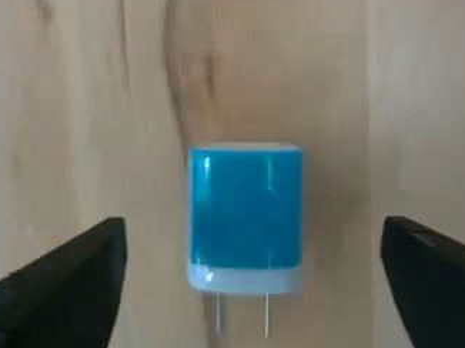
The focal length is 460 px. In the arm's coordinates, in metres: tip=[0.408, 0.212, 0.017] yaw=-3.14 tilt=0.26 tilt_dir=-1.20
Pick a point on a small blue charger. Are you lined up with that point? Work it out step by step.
Small blue charger: at (244, 217)
Where the gripper would land: (258, 234)
Offset right in the picture ≈ -0.003 m
Offset up in the picture ≈ 0.005 m
Picture right, in the arm's axes = (cos(yaw), sin(yaw)) = (cos(-3.14), sin(-3.14)) = (-1.000, -0.002)
Picture up, in the arm's axes = (-sin(yaw), cos(yaw)) = (0.002, -1.000)
Move = offset right × picture right + offset up × picture up = -0.003 × (-1.000, -0.002) + 0.005 × (0.002, -1.000) = (0.003, -0.005) m
Goal = tip + move = (0.408, 0.212) + (0.003, -0.005) = (0.411, 0.207) m
Length of the move = √(0.003² + (-0.005)²) = 0.006 m
Lined up (within 0.02 m)? 0.006 < 0.02, so yes
